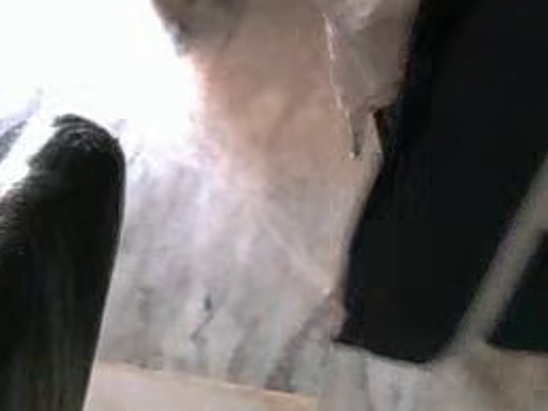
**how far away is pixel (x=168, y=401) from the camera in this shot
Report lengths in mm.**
Looks like 914mm.

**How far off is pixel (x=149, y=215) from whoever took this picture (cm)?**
The camera is 107.8cm from pixel (x=149, y=215).

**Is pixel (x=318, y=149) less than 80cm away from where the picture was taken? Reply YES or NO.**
NO

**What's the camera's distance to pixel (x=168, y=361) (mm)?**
It's about 943mm away.

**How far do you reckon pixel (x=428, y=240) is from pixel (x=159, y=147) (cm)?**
I'd say 92.8cm.

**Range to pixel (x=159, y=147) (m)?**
I'd say 1.147m.

